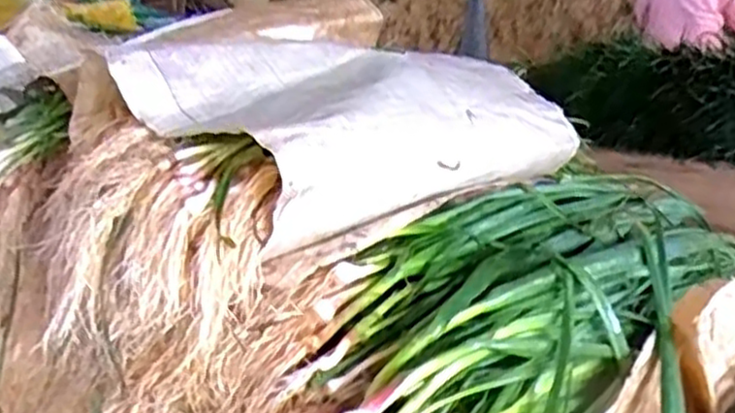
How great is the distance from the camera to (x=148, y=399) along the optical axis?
1.933 ft

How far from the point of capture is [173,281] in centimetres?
59.5

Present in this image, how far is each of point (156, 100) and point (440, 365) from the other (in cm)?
35.7

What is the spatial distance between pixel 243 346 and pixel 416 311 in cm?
14.3

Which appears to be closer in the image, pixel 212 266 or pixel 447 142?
pixel 212 266

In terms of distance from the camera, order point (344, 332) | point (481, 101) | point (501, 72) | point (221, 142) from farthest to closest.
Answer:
point (501, 72) → point (481, 101) → point (221, 142) → point (344, 332)

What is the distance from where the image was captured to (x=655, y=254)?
0.644 meters

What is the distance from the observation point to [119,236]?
0.614m

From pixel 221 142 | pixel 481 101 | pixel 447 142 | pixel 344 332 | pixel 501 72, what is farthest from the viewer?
pixel 501 72

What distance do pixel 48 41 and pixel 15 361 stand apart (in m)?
0.755

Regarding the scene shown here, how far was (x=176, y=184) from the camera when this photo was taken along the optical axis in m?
0.629

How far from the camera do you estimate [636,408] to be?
1.956ft

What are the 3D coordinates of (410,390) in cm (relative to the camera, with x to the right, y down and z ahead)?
(3.0, 12.7, 51.8)

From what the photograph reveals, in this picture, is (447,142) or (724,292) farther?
(447,142)

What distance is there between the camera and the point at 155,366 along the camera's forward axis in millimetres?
605

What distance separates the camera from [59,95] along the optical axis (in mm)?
868

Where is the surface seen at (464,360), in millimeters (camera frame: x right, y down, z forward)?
(71, 111, 541)

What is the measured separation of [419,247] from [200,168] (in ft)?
0.667

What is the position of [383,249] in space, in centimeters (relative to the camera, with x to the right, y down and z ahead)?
(1.4, 3.8, 66.0)

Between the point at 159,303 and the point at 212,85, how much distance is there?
23.2cm

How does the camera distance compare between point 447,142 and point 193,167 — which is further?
point 447,142

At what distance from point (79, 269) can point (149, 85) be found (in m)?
0.178

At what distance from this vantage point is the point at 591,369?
0.597 metres
